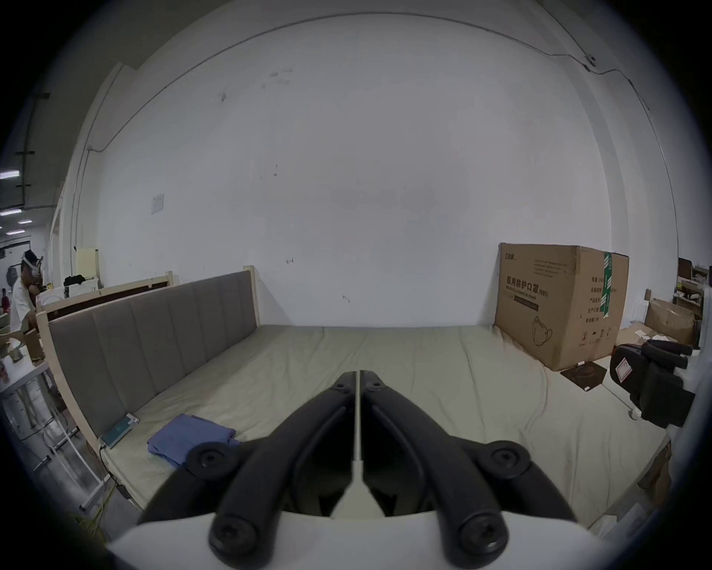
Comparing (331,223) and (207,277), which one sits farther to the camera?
(207,277)

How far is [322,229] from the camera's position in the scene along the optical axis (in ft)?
3.792

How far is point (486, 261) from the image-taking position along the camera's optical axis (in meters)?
1.088

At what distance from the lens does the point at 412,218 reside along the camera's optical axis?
3.600 ft

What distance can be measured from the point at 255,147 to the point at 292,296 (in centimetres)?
102.4

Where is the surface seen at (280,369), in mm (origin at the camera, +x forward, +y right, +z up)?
(743, -291, -324)

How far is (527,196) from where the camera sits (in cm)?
97.1

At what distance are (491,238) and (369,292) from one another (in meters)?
0.801

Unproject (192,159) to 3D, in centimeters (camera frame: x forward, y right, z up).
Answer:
(114.8, -130.8, 101.6)

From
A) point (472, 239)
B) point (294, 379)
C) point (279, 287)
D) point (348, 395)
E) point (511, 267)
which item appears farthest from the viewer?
point (279, 287)

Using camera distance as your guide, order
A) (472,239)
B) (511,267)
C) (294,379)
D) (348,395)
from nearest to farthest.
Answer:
(348,395) < (294,379) < (511,267) < (472,239)

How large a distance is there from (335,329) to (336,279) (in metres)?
0.282

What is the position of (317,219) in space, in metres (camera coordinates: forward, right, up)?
(1.148, -0.219, 0.377)

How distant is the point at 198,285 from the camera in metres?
0.757

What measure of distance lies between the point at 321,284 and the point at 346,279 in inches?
5.79

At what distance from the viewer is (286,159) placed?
1100 mm

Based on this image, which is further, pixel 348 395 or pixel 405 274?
pixel 405 274

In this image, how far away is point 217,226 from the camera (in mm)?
1213

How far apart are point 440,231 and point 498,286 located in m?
0.497

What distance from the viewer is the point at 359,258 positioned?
3.813 feet

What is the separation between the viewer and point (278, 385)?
2.107 ft

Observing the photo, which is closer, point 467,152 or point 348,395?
point 348,395

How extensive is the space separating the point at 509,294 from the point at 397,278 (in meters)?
0.653
